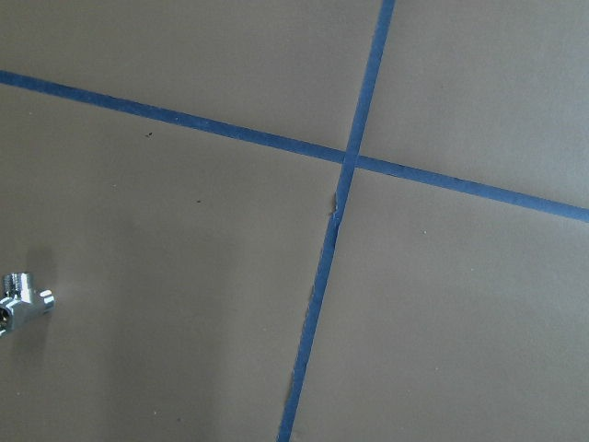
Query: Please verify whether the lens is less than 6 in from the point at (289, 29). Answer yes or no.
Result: No
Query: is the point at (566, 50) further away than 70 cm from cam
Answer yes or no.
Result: No
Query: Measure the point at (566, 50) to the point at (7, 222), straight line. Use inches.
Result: That's roughly 18.3 in.
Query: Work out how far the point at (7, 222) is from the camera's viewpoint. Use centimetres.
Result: Roughly 33.3 cm from the viewpoint.
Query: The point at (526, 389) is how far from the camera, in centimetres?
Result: The point at (526, 389) sits about 34.9 cm away.
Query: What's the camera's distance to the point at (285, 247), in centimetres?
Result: 34.0 cm or so.
